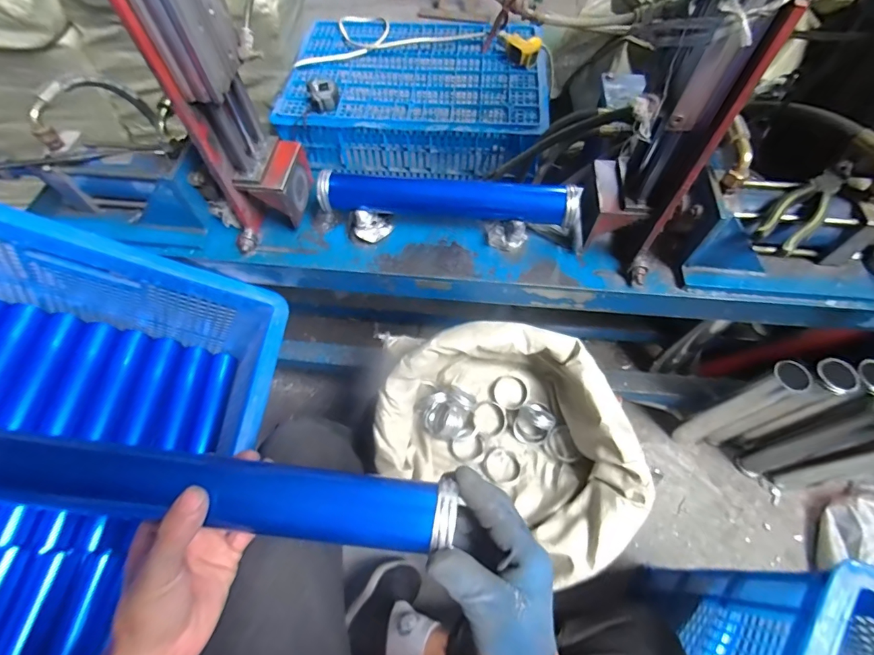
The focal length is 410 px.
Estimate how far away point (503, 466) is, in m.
0.657
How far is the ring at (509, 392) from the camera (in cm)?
70.4
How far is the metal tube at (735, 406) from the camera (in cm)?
81.6
